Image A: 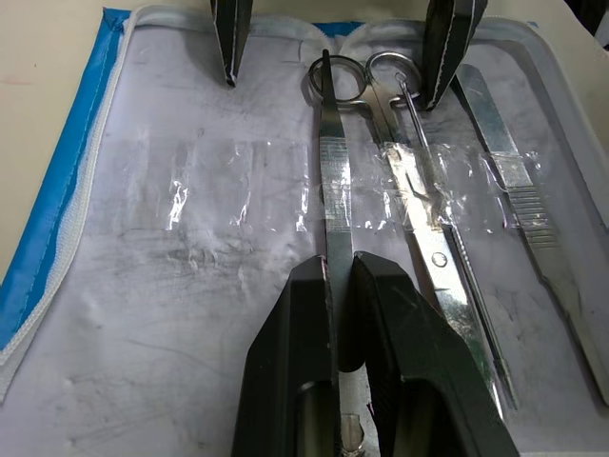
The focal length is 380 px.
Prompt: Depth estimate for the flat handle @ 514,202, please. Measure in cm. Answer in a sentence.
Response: I'd estimate 11.9cm.

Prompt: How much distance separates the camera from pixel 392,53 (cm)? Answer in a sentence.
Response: It's 14.4cm away.

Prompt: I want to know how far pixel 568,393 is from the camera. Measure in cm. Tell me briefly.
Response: Close to 9.6cm.

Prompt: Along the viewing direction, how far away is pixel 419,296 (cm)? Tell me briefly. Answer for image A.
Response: Depth: 7.5cm.

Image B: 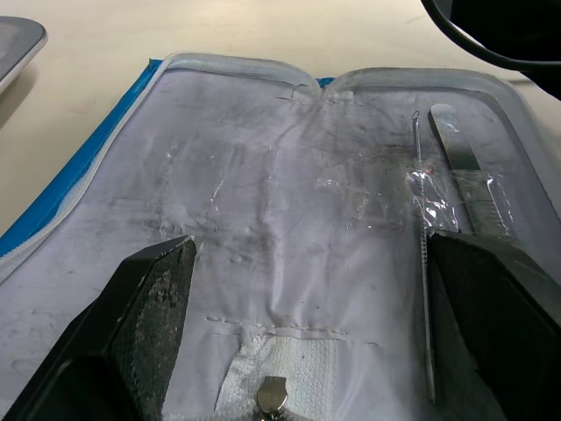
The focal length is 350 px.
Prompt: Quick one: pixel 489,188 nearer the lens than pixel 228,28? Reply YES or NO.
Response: YES.

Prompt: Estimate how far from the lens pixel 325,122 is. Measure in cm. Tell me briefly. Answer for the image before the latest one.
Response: Close to 12.8cm.

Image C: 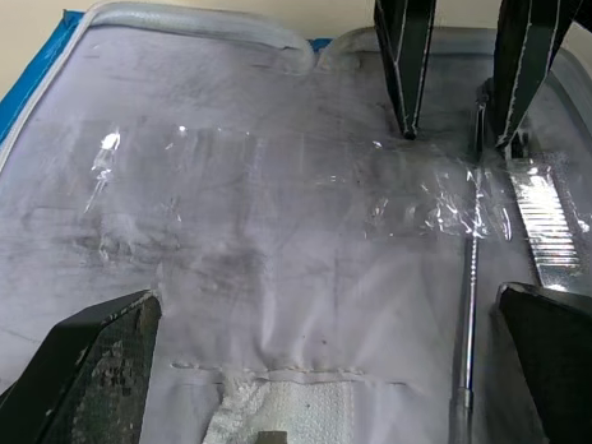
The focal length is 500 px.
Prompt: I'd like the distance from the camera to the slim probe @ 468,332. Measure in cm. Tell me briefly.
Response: Depth: 9.9cm.

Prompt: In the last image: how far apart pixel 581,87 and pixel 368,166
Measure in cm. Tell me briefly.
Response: Straight line: 8.1cm.

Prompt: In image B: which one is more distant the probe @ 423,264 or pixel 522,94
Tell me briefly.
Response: Probably pixel 522,94.

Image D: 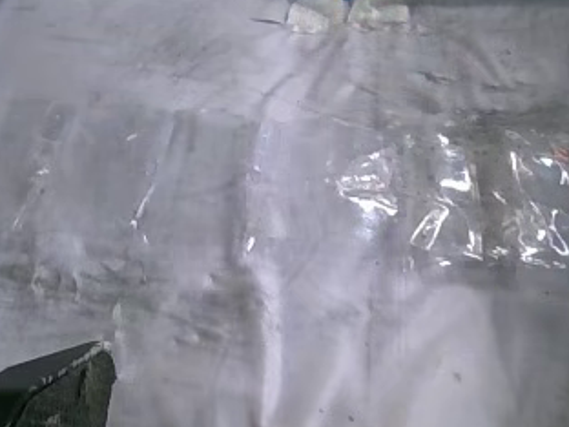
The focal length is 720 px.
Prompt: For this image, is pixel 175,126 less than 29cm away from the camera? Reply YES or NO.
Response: YES.

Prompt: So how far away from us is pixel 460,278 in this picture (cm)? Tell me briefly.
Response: Approximately 11.2cm.

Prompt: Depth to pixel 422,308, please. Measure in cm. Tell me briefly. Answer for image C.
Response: 10.2cm from the camera.

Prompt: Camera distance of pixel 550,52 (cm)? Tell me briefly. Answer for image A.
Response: Roughly 14.7cm.

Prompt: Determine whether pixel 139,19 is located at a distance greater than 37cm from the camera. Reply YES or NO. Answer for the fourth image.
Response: NO.

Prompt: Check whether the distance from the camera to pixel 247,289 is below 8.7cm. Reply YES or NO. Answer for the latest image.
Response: NO.

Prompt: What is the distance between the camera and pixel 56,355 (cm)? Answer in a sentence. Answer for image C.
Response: Its depth is about 6.6cm.

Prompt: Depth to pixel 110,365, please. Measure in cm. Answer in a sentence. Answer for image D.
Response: That's 9.7cm.

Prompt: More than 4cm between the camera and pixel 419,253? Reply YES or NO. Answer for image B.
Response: YES.

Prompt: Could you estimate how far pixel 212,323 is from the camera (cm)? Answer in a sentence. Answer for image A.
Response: It's about 10.0cm away.

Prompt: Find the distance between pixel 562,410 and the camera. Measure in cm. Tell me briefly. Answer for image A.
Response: Estimated at 9.4cm.

